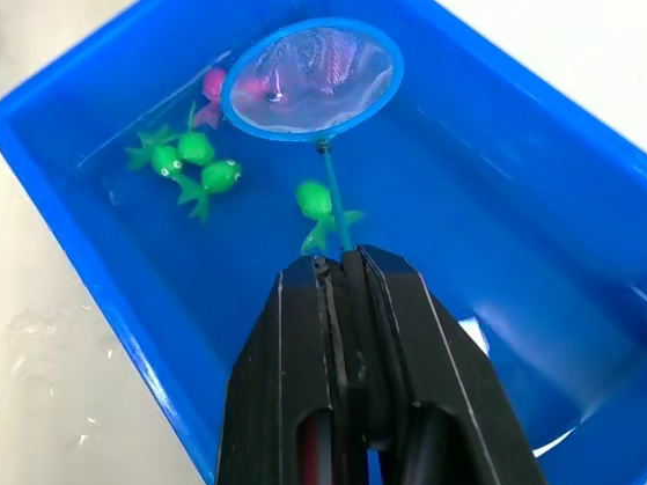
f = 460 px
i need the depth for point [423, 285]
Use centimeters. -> Its depth is about 7.2 centimeters.
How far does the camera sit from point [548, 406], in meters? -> That's 0.191 meters.
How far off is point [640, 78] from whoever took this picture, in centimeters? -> 26.5 centimeters, roughly.
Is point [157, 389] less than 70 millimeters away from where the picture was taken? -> No.
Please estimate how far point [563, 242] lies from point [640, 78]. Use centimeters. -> roughly 12.9 centimeters
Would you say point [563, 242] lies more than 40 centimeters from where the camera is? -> No.
